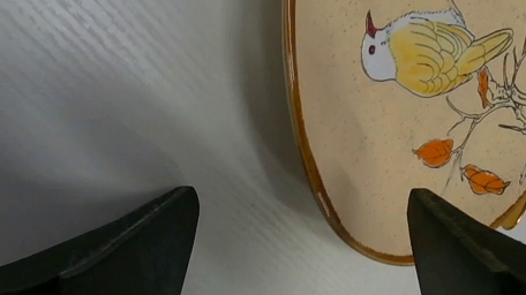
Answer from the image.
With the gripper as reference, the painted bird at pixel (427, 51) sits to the right.
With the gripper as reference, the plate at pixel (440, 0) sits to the right.
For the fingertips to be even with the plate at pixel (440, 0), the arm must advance 9.1 cm.
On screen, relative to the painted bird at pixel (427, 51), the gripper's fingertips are lower.
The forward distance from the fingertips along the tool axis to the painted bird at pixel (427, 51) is 7.5 cm.
